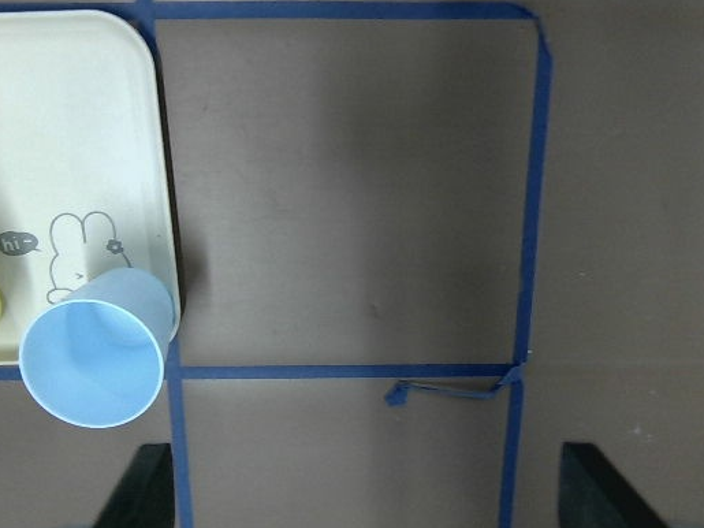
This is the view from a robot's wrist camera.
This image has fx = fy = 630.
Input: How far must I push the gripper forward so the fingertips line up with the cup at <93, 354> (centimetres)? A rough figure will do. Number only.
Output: 23
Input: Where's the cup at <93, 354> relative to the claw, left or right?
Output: left
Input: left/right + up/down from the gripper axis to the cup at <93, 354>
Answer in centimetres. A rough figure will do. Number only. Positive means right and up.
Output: (-16, -5)
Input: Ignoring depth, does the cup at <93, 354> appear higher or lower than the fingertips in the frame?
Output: higher
